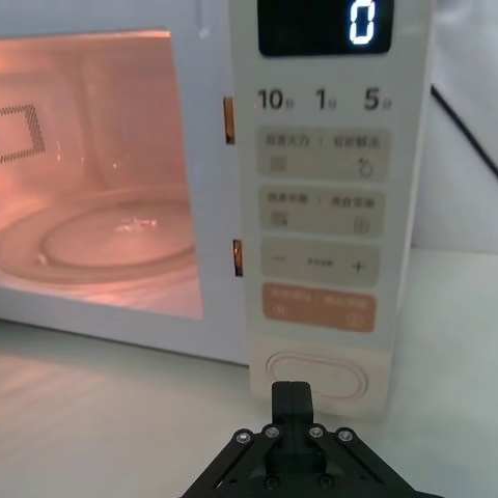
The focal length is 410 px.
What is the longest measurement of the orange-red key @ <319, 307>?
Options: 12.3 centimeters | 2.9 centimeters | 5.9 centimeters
5.9 centimeters
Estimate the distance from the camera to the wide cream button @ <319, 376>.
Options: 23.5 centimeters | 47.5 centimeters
23.5 centimeters
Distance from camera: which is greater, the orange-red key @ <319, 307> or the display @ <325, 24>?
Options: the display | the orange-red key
the orange-red key
